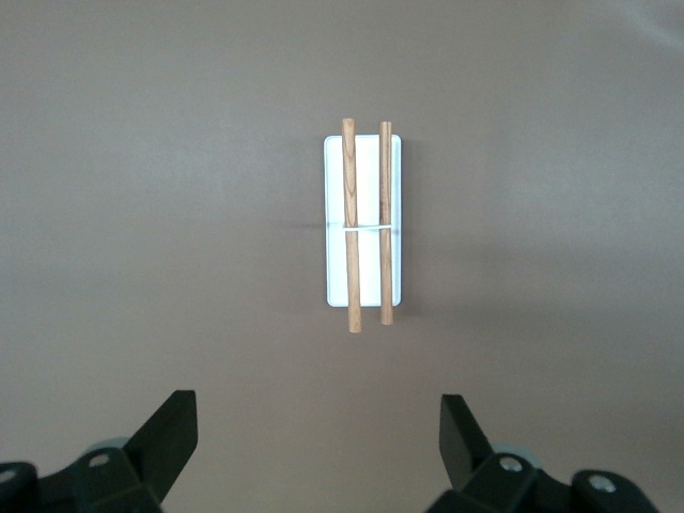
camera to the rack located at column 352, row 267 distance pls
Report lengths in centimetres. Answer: 52.4
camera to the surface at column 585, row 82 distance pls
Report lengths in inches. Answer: 21.8
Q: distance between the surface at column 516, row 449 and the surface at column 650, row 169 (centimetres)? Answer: 44.4
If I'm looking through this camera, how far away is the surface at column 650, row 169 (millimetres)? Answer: 565
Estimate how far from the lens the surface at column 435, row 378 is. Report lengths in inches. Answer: 24.0
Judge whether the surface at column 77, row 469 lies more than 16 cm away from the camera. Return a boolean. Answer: False
